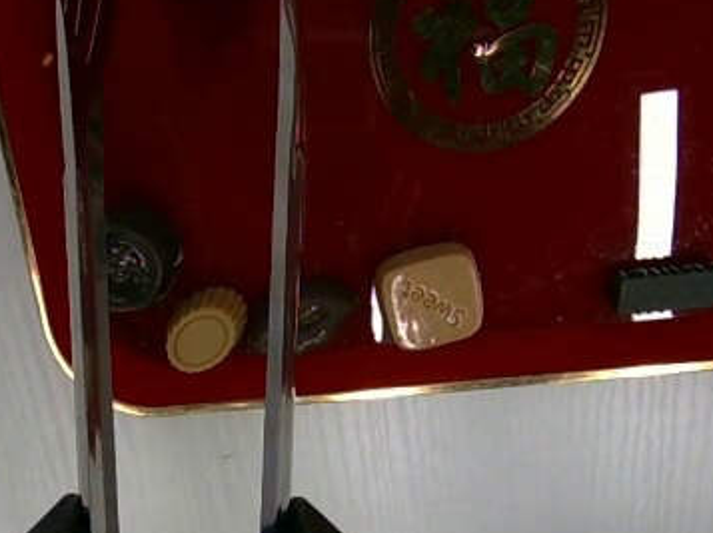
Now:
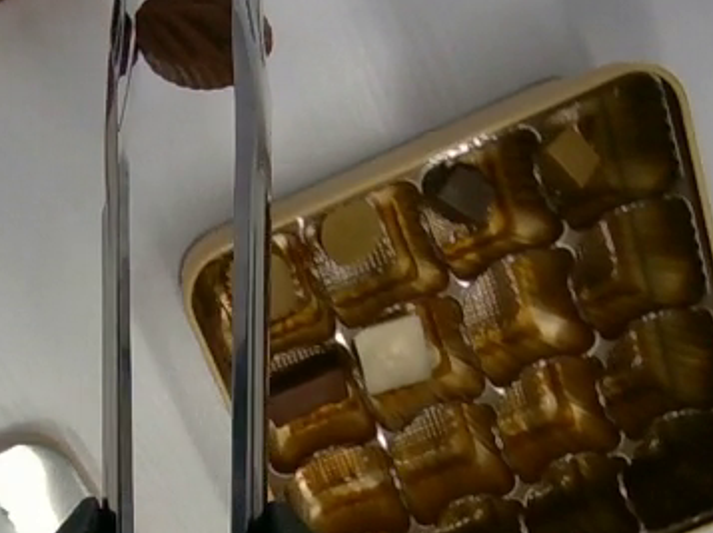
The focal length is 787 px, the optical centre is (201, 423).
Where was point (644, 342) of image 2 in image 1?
out of view
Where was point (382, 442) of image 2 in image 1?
out of view
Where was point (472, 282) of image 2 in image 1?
out of view
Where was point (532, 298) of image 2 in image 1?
out of view
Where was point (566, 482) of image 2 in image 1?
out of view
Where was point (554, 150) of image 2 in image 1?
out of view
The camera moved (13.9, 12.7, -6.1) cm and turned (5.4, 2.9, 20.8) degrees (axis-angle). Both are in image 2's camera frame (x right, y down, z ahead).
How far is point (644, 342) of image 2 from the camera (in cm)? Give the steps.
Same point in image 1: out of view, so can't triangulate
Estimated depth ≈ 32.3 cm
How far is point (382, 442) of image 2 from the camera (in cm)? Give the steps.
Same point in image 1: out of view, so can't triangulate
Estimated depth ≈ 32.1 cm
